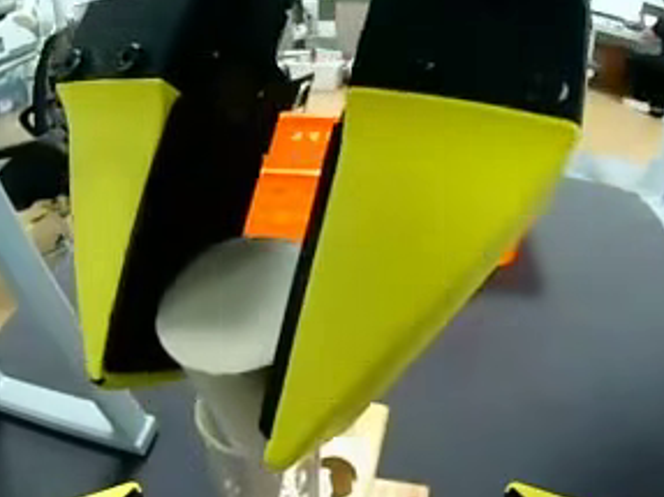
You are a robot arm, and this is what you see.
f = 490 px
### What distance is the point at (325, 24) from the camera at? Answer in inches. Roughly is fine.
About 145 in.

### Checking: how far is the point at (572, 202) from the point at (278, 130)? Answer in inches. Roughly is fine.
About 15 in.

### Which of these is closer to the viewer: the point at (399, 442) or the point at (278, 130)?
The point at (399, 442).

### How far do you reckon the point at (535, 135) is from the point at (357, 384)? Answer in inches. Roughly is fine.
About 2 in.

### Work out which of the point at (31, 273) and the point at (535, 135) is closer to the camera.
The point at (535, 135).

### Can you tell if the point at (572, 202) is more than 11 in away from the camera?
Yes.

